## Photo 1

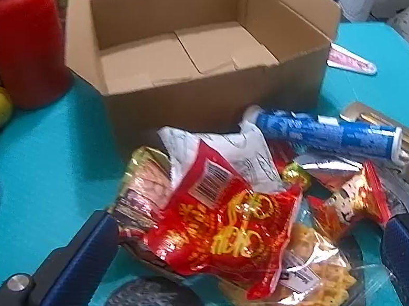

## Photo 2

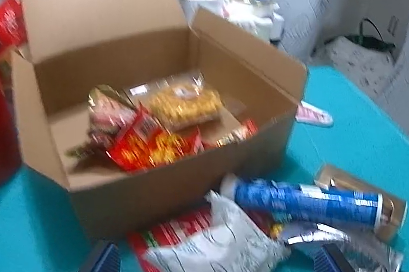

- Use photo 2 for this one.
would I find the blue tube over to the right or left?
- right
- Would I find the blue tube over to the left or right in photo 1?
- right
